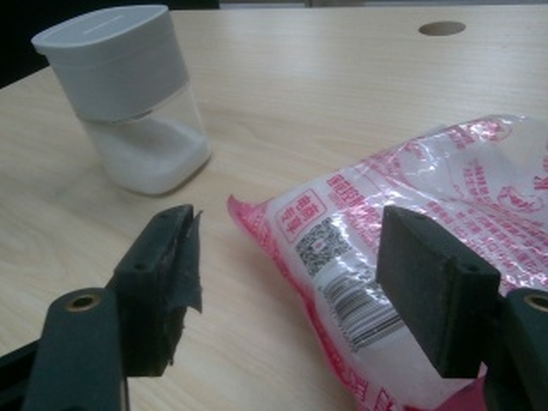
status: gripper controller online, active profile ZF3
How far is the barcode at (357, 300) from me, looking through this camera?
13.8 cm.

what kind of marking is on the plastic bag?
it has pink printed writing along with black and white codes.

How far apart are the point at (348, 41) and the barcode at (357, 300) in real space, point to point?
39.6 cm.

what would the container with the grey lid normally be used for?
storing or dispensing seasoning

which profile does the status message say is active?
ZF3

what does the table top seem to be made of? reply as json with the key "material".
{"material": "wood or wood laminate"}

